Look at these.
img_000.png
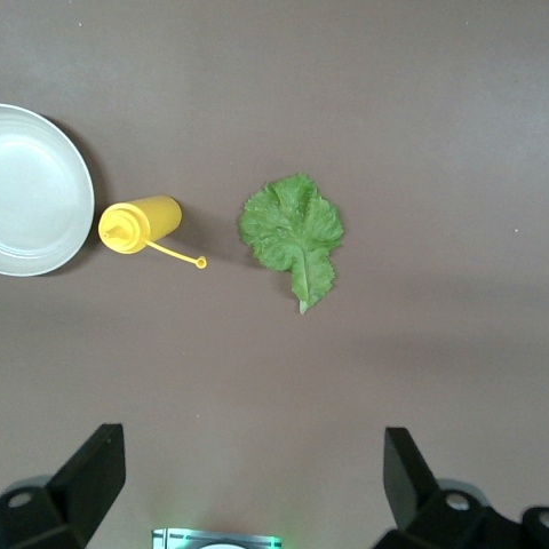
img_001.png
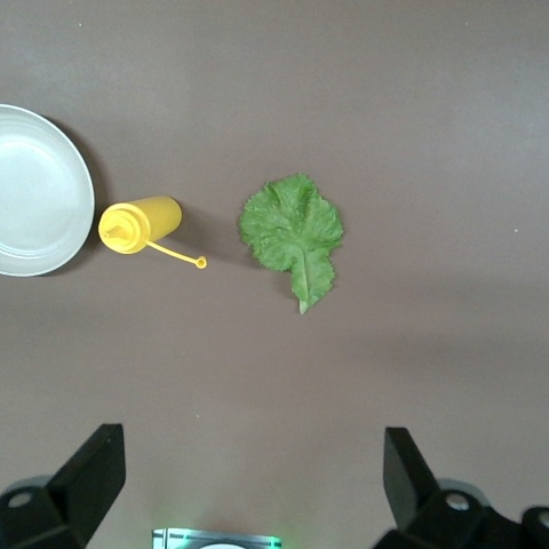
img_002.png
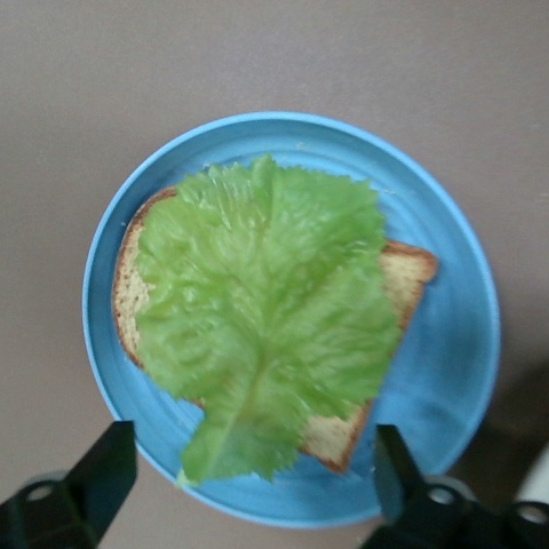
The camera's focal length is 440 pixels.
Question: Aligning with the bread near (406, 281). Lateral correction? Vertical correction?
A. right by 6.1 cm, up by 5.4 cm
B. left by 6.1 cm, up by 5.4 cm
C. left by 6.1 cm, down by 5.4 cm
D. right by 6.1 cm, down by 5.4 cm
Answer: A.

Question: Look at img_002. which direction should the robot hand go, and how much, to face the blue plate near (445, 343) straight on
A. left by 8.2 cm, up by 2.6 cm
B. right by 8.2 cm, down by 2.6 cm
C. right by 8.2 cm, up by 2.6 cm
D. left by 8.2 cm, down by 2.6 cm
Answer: C.

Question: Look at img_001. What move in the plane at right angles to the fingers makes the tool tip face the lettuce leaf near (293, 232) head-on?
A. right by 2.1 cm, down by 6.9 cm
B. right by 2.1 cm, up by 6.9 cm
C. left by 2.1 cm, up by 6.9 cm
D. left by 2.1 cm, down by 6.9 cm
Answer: B.

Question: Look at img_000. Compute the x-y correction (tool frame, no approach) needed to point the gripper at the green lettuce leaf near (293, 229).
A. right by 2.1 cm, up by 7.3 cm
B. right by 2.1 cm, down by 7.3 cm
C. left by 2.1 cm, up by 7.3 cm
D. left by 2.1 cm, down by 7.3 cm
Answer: A.

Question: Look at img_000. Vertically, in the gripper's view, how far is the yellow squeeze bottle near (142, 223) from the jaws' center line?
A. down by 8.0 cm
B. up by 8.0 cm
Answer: B.

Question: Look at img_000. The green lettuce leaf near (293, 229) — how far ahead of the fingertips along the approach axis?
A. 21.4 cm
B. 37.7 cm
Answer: B.

